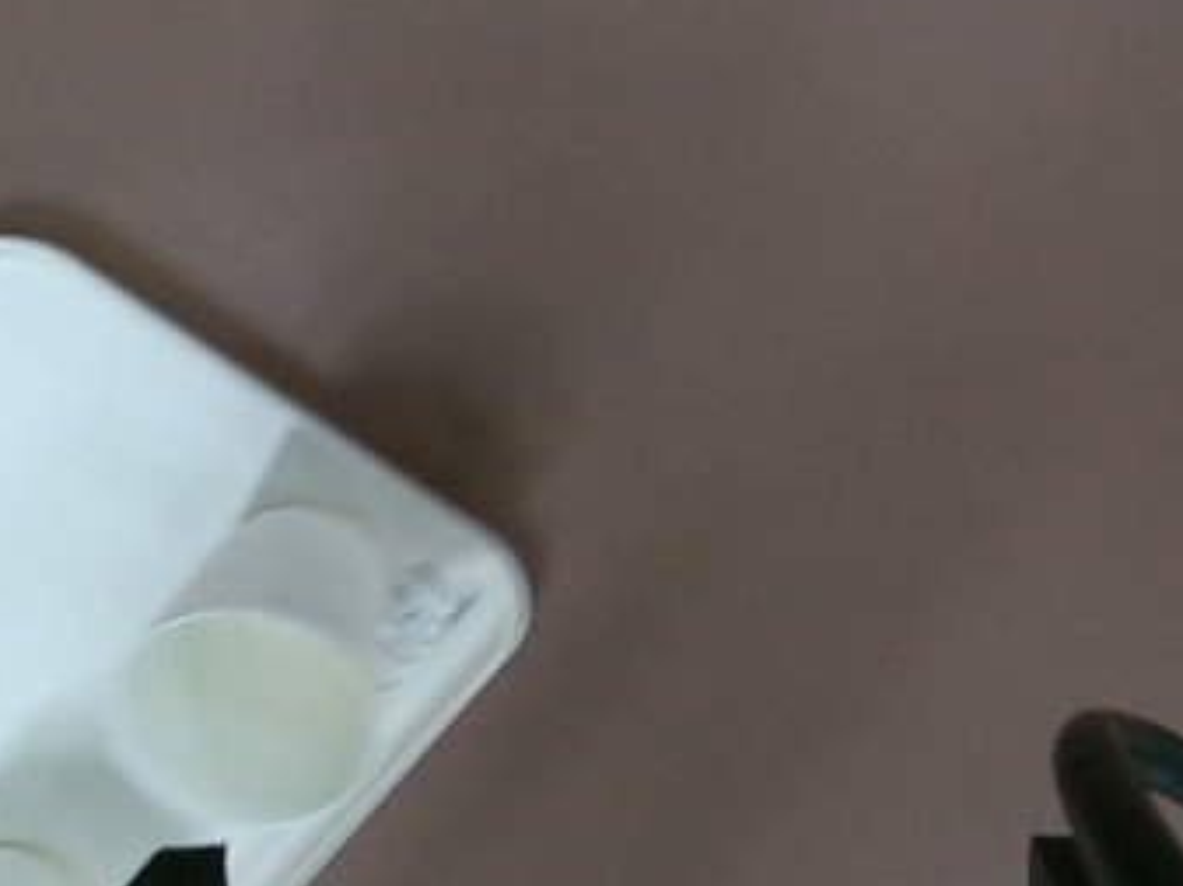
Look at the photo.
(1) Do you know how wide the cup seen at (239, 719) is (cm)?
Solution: Approx. 7.1 cm
